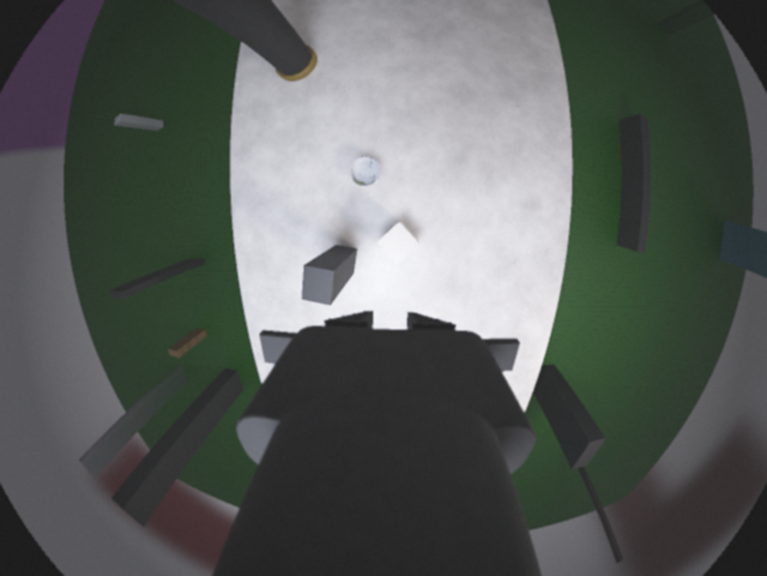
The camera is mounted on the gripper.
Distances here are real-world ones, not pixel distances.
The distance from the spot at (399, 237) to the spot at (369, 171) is 14.1 cm.
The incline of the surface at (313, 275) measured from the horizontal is 0°.
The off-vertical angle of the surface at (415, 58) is 90°.
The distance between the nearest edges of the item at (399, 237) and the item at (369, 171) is 8.3 cm.
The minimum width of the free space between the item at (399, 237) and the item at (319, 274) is 4.8 cm.
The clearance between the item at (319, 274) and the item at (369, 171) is 12.0 cm.
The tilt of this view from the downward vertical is 19°.
